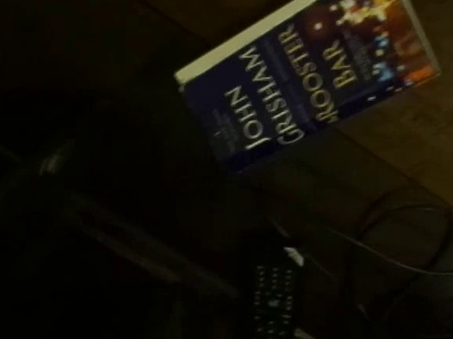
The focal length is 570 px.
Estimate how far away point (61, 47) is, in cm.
53.2
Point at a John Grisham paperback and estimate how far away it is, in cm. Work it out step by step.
Pixel: (335, 52)
Opposite edges: (196, 115), (412, 10)
Size in pixels = sqrt((412 - 196)^2 + (115 - 10)^2) = 240 px
Real size ≈ 18.8 cm
Depth = focal length * real size / size in pixels = 570 * 18.8 / 240 = 44.6 cm
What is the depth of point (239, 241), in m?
0.604
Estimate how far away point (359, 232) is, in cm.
56.3
